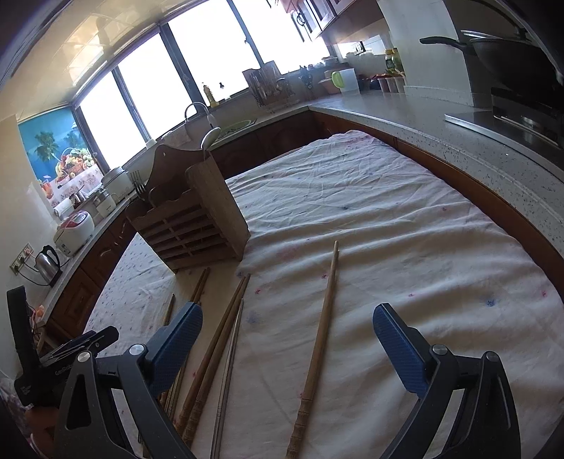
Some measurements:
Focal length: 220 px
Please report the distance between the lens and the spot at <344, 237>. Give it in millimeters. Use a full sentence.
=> The spot at <344, 237> has a depth from the camera of 244 millimeters.
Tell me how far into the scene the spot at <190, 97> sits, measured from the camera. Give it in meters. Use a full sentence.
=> The range from the camera to the spot at <190, 97> is 1.52 meters.
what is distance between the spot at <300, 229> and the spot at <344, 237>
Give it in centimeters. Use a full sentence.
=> The distance from the spot at <300, 229> to the spot at <344, 237> is 7 centimeters.
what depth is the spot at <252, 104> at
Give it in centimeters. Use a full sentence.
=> The spot at <252, 104> lies at roughly 149 centimeters from the camera.
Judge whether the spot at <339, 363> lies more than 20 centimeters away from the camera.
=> nope
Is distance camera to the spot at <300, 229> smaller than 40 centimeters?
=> yep
